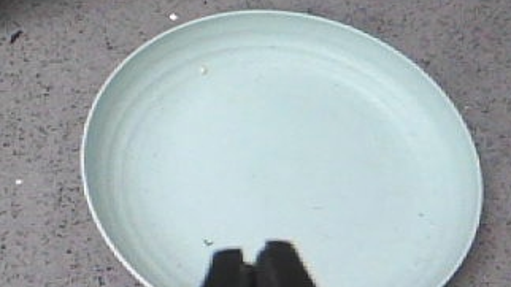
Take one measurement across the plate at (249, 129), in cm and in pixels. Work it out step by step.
Actual span ~ 20.0 cm
Edges: (83, 141), (481, 193)
Span in pixels = sqrt((481 - 83)**2 + (193 - 141)**2) = 401 px
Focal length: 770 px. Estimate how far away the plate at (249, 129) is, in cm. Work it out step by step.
Depth = focal length * actual span / span in pixels = 770 * 20.0 / 401 = 38.4 cm
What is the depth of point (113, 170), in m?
0.395
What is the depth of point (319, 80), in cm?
45.3
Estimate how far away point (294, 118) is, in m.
0.434
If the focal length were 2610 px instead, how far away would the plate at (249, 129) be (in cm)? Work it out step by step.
Depth = focal length * actual span / span in pixels = 2610 * 20.0 / 401 = 130.2 cm
